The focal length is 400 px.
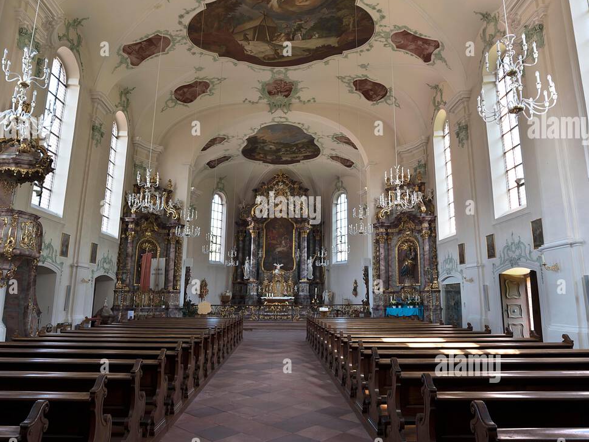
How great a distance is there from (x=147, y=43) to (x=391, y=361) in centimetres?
1305

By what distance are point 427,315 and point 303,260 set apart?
1125cm

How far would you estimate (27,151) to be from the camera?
7440 millimetres

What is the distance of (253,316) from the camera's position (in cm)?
1967

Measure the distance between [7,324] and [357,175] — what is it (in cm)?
1869

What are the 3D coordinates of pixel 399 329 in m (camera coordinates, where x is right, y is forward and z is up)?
(2.26, 8.63, -2.35)

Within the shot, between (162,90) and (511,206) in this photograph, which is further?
(162,90)

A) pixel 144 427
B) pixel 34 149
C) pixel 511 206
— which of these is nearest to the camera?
pixel 144 427

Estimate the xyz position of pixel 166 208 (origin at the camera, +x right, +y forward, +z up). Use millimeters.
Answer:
(-4899, 15294, 451)

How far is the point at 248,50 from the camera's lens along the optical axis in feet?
47.4

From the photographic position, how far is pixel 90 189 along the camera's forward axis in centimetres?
1218

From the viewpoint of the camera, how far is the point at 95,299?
14560mm

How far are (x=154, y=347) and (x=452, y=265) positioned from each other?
36.2ft

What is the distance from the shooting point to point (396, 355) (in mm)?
4630

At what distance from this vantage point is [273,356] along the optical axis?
9.26 meters

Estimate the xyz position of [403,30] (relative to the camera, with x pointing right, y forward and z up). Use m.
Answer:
(3.36, 12.69, 5.85)

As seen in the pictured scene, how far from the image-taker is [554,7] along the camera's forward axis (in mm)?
8117

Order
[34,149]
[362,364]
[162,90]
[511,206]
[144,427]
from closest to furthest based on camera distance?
[144,427] < [362,364] < [34,149] < [511,206] < [162,90]

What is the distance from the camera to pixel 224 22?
13.0m

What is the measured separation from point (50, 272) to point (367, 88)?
1279 centimetres

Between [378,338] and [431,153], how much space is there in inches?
429

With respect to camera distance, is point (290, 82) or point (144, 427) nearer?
point (144, 427)

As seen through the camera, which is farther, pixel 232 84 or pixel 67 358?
pixel 232 84
